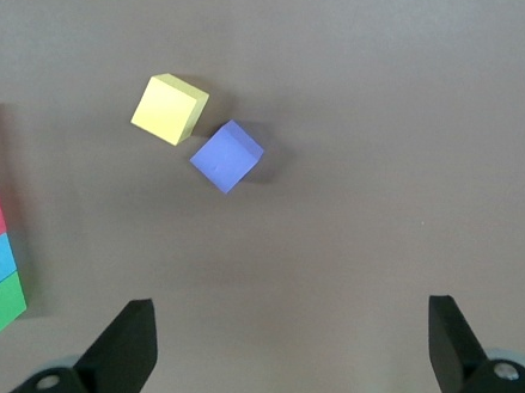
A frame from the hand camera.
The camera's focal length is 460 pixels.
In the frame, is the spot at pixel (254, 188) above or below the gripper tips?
above
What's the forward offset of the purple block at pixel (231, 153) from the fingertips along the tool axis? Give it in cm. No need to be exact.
40
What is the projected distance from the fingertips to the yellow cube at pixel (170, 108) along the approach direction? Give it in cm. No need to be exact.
39
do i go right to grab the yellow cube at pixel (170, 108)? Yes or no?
no
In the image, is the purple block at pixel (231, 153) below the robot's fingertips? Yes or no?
no
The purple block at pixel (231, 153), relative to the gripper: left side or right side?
left
